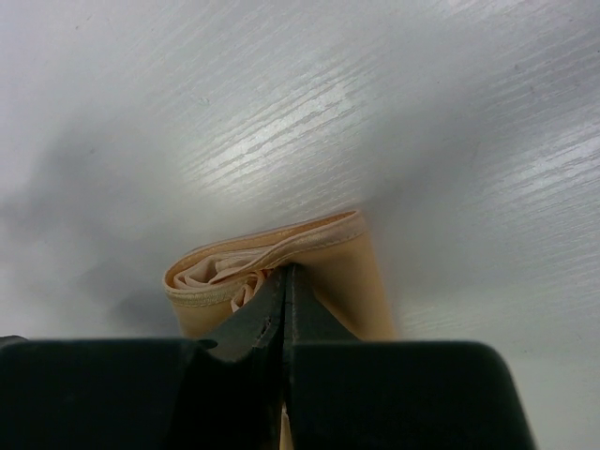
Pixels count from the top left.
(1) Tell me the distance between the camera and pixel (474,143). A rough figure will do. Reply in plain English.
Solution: As far as I can tell, pixel (474,143) is 12 centimeters from the camera.
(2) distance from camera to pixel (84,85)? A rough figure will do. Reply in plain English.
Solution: The distance between the lens and pixel (84,85) is 15 centimeters.
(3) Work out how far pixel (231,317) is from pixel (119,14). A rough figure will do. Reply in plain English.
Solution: The distance separating pixel (231,317) and pixel (119,14) is roughly 12 centimeters.
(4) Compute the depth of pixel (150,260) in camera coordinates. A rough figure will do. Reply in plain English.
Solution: Relative to the camera, pixel (150,260) sits at a depth of 18 centimeters.
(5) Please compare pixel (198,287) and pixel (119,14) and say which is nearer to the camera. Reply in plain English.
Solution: When pixel (198,287) and pixel (119,14) are compared by distance to the camera, the closer is pixel (119,14).
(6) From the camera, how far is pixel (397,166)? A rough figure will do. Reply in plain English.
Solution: Pixel (397,166) is at a depth of 13 centimeters.
